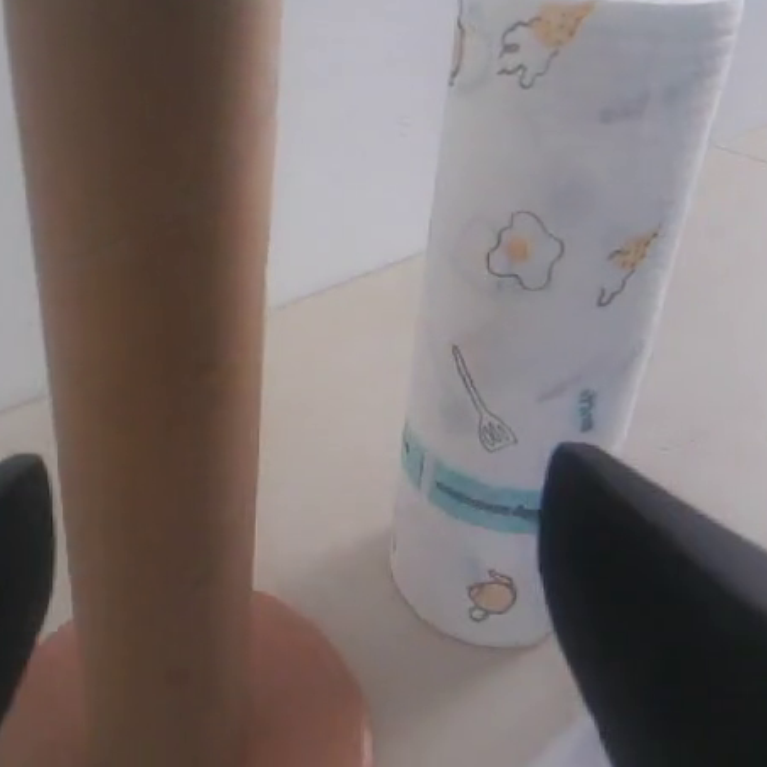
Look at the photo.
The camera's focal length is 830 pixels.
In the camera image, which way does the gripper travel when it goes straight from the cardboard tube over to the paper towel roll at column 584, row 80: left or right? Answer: Right.
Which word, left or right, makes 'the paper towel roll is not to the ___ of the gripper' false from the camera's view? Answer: Right.
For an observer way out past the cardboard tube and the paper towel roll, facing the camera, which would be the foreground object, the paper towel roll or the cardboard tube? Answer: The paper towel roll.
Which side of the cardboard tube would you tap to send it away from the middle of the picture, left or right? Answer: Right.
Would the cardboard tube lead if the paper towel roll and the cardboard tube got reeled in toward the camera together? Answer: Yes.
